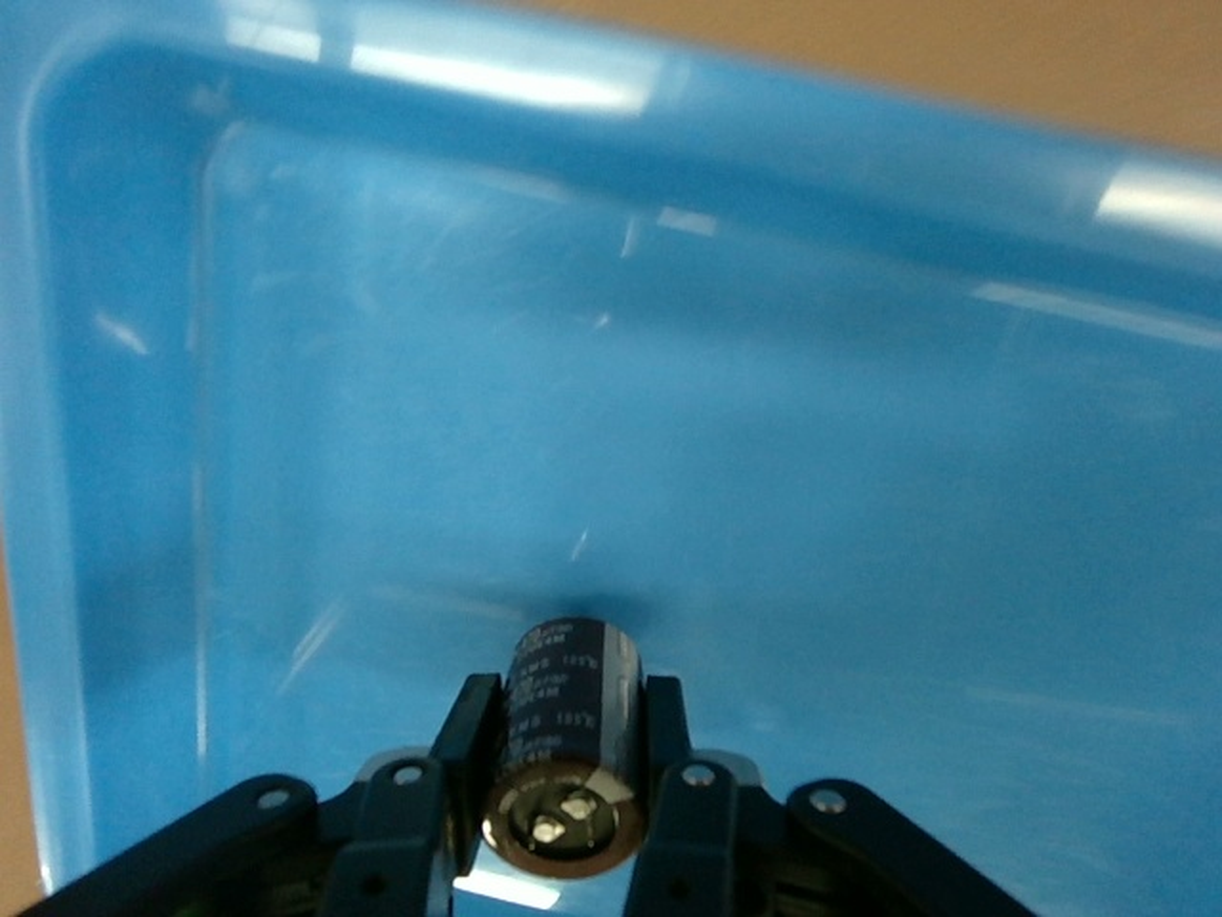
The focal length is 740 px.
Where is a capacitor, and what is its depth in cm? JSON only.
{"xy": [568, 749], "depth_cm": 12.5}
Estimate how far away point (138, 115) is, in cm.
12.7
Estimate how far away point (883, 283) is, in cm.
13.9
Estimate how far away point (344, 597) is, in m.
0.174
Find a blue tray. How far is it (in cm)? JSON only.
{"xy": [132, 476], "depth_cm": 15.1}
